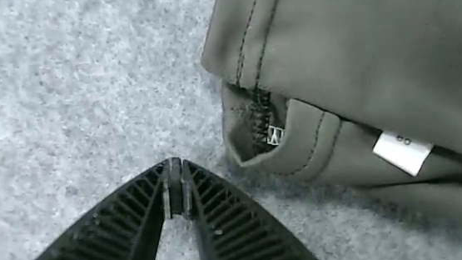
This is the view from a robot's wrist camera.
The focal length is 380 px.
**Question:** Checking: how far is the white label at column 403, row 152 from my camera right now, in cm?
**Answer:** 11.8

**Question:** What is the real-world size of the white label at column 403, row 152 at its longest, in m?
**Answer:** 0.015

